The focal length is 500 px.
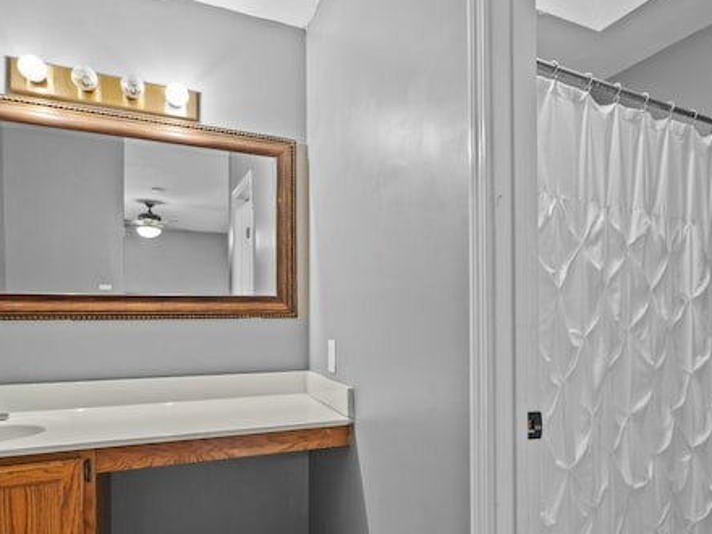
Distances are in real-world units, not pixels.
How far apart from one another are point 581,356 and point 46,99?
2125 millimetres

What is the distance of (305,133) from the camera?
238cm

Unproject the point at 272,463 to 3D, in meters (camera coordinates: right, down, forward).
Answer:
(-0.37, 0.87, 2.18)

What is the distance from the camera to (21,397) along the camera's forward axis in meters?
1.86

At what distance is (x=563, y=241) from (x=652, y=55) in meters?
1.59

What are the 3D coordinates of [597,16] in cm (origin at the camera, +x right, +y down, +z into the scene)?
(107, -109, 227)

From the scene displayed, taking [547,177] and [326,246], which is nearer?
[547,177]

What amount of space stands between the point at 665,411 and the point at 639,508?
0.34m

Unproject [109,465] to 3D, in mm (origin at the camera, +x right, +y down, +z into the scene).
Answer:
(-721, 585, 1474)

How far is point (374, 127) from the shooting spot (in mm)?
1612

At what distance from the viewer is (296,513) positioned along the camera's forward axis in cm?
220

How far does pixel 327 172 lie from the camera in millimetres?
2050

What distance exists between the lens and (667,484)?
64.2 inches

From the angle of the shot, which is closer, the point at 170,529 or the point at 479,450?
the point at 479,450

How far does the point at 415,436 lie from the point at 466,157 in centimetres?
72

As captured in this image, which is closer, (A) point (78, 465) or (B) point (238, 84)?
(A) point (78, 465)

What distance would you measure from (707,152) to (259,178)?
1.81 m

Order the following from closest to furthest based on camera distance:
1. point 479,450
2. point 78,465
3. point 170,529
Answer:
point 479,450
point 78,465
point 170,529

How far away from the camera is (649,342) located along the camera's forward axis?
1.65 meters

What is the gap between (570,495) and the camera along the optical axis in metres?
1.44

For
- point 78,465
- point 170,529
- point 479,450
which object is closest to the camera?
point 479,450

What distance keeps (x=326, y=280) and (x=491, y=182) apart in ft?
3.67

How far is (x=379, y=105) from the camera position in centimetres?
158
